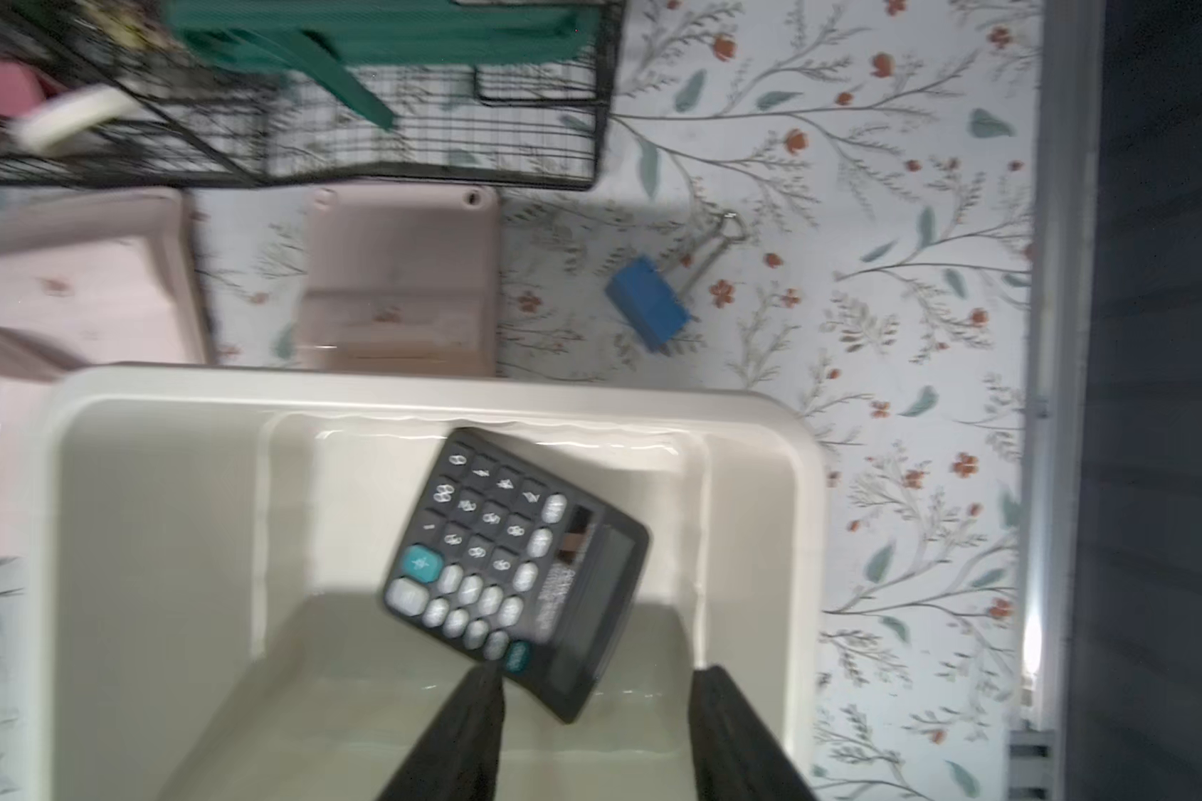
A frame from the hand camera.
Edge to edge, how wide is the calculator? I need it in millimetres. Looks like 143 millimetres.
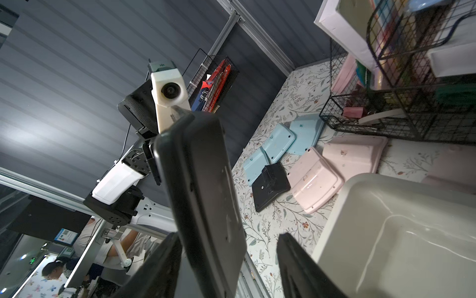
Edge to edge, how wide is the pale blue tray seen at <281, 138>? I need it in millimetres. Looks like 120 millimetres.
